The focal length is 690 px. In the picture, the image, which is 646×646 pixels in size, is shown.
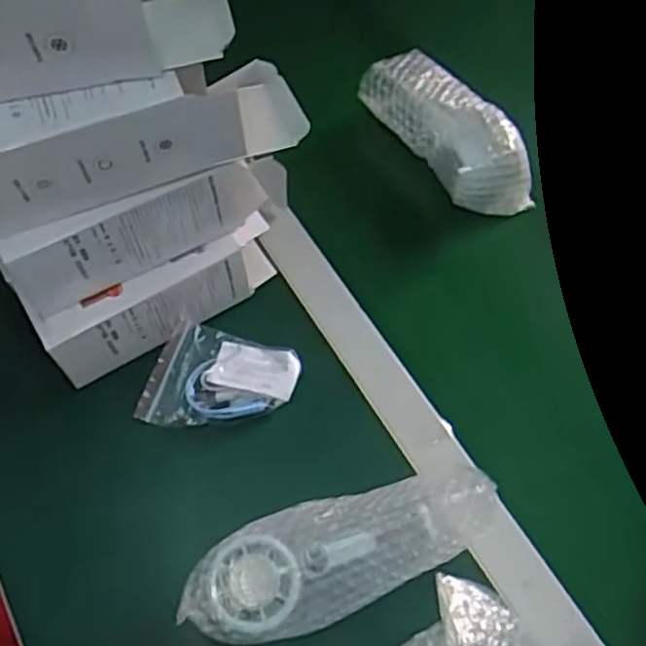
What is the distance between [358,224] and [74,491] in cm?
37.3

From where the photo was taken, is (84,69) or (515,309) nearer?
(84,69)

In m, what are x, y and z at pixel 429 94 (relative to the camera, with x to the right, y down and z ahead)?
(0.096, -0.206, 0.623)

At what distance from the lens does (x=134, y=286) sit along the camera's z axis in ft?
1.71

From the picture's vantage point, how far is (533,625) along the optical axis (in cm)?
47.1

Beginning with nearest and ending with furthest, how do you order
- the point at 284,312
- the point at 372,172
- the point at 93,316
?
1. the point at 93,316
2. the point at 284,312
3. the point at 372,172

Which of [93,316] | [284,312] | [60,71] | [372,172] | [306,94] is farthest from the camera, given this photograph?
[306,94]

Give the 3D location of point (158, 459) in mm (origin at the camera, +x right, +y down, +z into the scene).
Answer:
(-129, 107, 540)

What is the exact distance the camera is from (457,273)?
665 mm

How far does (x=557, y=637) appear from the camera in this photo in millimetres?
465

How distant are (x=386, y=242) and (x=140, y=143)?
0.33m

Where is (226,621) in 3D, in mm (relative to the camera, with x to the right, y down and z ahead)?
(-58, 178, 411)

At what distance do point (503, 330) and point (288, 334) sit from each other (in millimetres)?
206

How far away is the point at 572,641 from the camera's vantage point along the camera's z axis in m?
0.46

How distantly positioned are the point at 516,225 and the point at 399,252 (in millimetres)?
118

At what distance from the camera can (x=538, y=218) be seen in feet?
2.06

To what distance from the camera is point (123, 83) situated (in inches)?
16.63

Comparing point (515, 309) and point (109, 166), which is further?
point (515, 309)

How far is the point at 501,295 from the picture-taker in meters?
0.64

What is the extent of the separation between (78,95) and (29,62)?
0.109 feet

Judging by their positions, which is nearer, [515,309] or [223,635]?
[223,635]

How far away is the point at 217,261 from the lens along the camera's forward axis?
1.749ft

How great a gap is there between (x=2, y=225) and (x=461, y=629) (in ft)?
1.24
